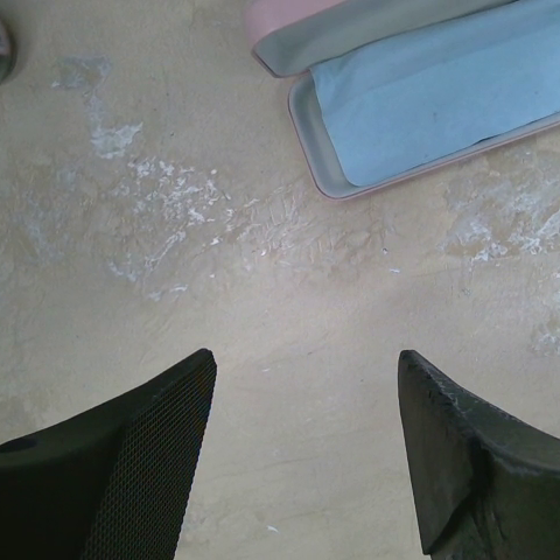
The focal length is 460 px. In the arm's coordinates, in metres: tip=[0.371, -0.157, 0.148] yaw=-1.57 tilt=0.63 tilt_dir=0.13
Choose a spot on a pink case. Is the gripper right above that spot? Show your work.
Pink case: pixel (293, 34)
Spot straight below the gripper: (335, 281)
Error right in the image ≈ -0.014 m
Error up in the image ≈ 0.116 m
Image right, in the arm's axes = (cos(yaw), sin(yaw)) = (cos(-1.57), sin(-1.57)) = (0.001, -1.000)
Image up, in the arm's axes = (-sin(yaw), cos(yaw)) = (1.000, 0.001)
Move = error right · image right + error up · image up = -0.014 · (0.001, -1.000) + 0.116 · (1.000, 0.001) = (0.116, 0.014) m
Goal = tip + move = (0.371, -0.157) + (0.116, 0.014) = (0.487, -0.143) m
Length of the move = √(0.116² + 0.014²) = 0.117 m
Lined up (within 0.02 m)? 0.117 ≥ 0.02, so no
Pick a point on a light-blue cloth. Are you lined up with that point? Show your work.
Light-blue cloth: pixel (417, 96)
Spot straight below the gripper: (335, 281)
Error right in the image ≈ 0.043 m
Error up in the image ≈ 0.104 m
Image right, in the arm's axes = (cos(yaw), sin(yaw)) = (cos(-1.57), sin(-1.57)) = (0.001, -1.000)
Image up, in the arm's axes = (-sin(yaw), cos(yaw)) = (1.000, 0.001)
Move = error right · image right + error up · image up = 0.043 · (0.001, -1.000) + 0.104 · (1.000, 0.001) = (0.104, -0.043) m
Goal = tip + move = (0.371, -0.157) + (0.104, -0.043) = (0.475, -0.200) m
Length of the move = √(0.104² + (-0.043)²) = 0.113 m
Lined up (within 0.02 m)? 0.113 ≥ 0.02, so no
